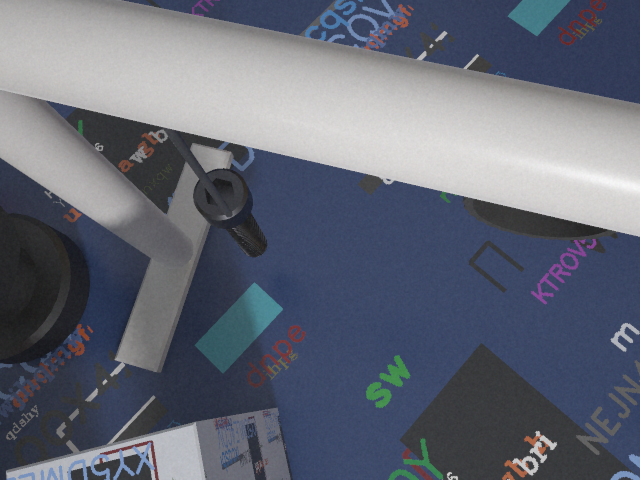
Question: What's the distance to pixel (253, 437) from the camera position?
Answer: About 25.5 cm

Question: Is the separation between pixel (32, 307) and the camera under 20 cm? Return a boolean.
Answer: False

Question: depth of the bolt located at (237, 206)
Answer: About 24.2 cm

Question: Report the depth value at pixel (398, 84).
Answer: About 11.0 cm

Question: Can you tell me which is farther away, pixel (161, 41) or pixel (147, 438)?
Answer: Pixel (147, 438)

Question: What's the as-the-crow-flies distance from pixel (253, 437) to the bolt located at (237, 206)?
Answer: About 10.7 cm

Question: How far into the scene is pixel (163, 31), counting from the camera?
Answer: About 11.7 cm

Question: Length of the straight line joining pixel (32, 307) and pixel (148, 31)?
Answer: About 28.7 cm

